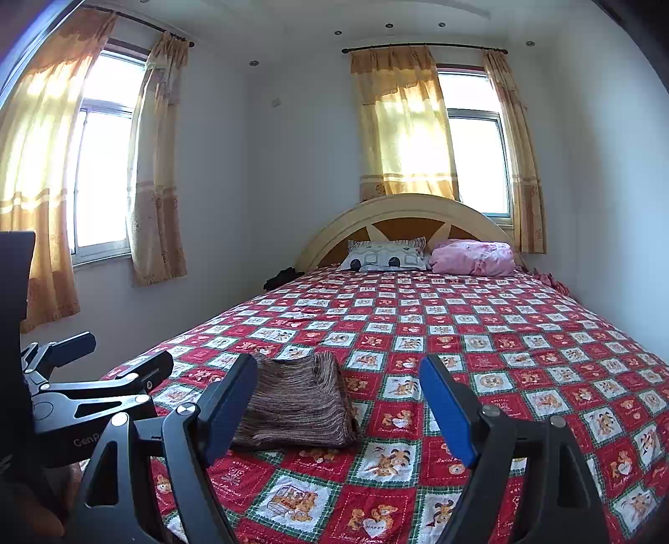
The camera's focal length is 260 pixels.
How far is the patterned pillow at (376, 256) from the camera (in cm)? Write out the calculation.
Actual span ≈ 54.5 cm
Edges: (346, 257), (422, 256)
Span in the image = √((422 - 346)² + (257 - 256)²) = 76 px
Distance = focal length × actual span / span in the image = 260 × 54.5 / 76 = 186.4 cm
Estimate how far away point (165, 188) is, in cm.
133.2
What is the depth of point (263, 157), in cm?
220.4
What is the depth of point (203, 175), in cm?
169.5
